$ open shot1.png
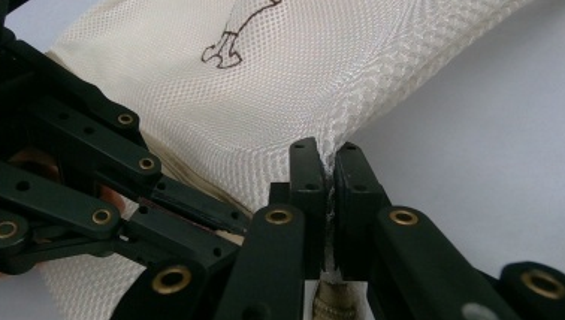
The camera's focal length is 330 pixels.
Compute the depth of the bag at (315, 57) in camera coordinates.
21.4 centimetres

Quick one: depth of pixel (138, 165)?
10.4 centimetres

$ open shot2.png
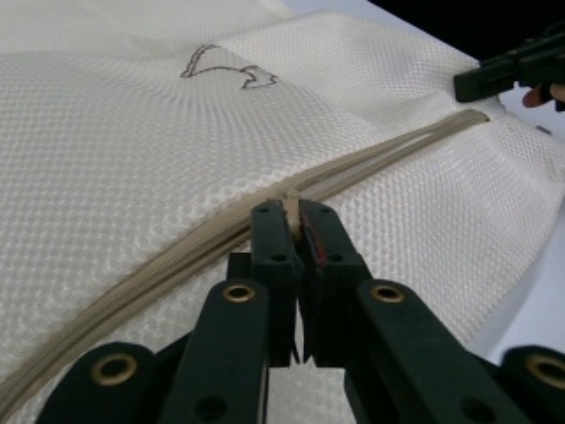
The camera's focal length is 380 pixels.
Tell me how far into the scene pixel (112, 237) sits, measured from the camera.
13.4 centimetres

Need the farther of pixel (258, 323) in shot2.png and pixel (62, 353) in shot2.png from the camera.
Pixel (62, 353) in shot2.png

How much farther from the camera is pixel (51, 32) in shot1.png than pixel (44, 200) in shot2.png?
20.3 centimetres

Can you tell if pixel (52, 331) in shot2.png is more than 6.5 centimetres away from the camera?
Yep

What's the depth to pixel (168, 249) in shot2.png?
13.2 centimetres

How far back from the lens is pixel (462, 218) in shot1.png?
14.2 centimetres

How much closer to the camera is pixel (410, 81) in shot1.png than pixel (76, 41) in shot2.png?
17.6 centimetres

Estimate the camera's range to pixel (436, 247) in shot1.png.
5.9 centimetres

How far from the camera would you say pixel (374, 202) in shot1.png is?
7.6 centimetres

